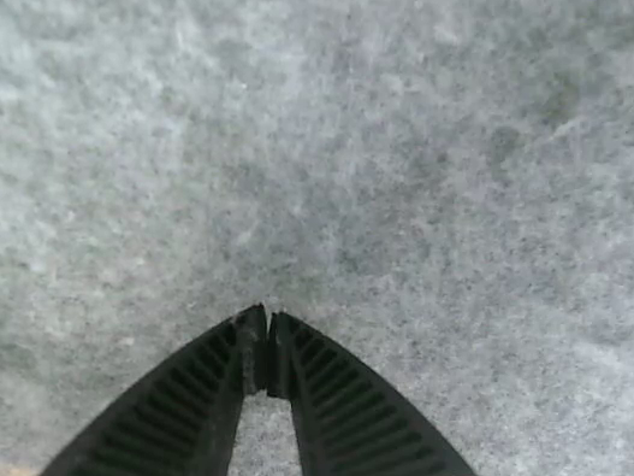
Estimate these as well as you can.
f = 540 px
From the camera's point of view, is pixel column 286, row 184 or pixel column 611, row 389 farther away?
Pixel column 611, row 389, by depth.
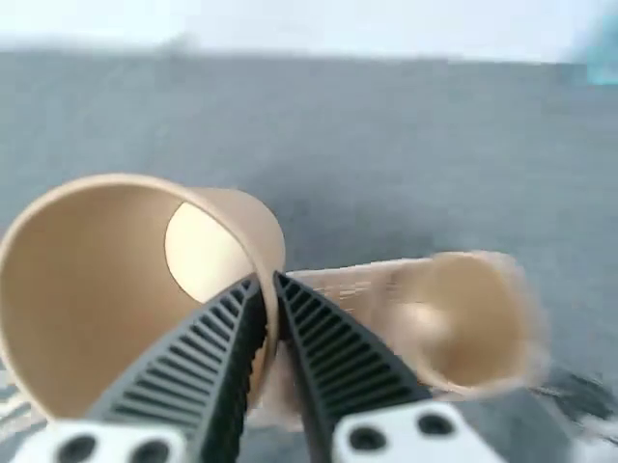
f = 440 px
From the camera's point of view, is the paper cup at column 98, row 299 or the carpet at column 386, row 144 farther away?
The carpet, by depth.
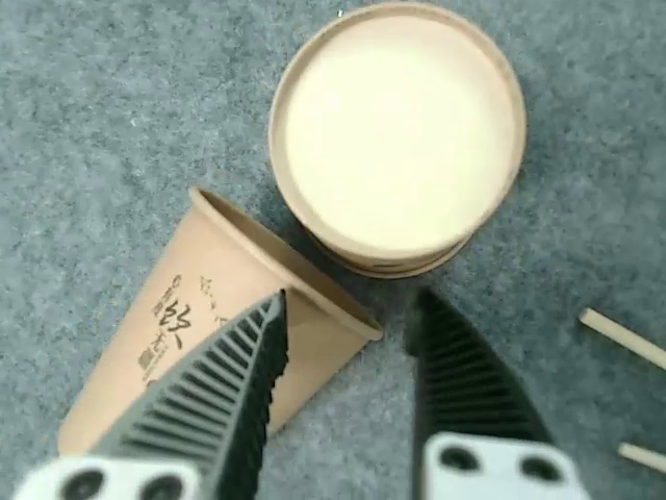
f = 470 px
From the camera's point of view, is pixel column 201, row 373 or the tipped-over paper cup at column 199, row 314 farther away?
The tipped-over paper cup at column 199, row 314, by depth.
